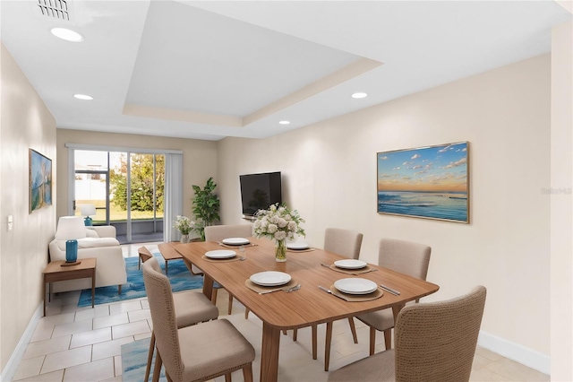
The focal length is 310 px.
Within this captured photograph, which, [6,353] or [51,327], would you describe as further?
[51,327]

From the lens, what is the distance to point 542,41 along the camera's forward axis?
2.08 m

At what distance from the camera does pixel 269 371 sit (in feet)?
4.85

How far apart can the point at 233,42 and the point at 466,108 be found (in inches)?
81.8

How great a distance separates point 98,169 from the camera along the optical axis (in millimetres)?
7320

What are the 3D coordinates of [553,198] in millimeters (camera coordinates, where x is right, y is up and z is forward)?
(1610, -46, 1896)

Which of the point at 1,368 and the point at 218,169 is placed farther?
the point at 218,169

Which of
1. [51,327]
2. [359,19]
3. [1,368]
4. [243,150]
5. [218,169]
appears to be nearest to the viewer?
[359,19]

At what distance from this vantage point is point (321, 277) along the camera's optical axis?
1.96 metres

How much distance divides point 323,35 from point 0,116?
7.17ft

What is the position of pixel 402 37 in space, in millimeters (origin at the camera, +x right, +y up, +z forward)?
(743, 984, 2016)

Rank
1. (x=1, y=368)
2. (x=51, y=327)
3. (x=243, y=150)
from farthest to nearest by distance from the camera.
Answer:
1. (x=243, y=150)
2. (x=51, y=327)
3. (x=1, y=368)

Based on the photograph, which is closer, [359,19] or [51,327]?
[359,19]

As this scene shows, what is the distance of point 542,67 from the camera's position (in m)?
2.29

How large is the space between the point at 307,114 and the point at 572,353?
3.36 metres

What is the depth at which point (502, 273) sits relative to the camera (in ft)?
8.32

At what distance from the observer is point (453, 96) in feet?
9.43

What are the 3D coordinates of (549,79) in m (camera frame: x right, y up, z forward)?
(1.88, 0.80, 2.26)

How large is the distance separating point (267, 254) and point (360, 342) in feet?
3.75

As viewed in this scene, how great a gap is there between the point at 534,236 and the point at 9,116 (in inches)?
156

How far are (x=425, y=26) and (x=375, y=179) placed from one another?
197cm

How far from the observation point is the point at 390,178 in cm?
343

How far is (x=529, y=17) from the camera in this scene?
5.81ft
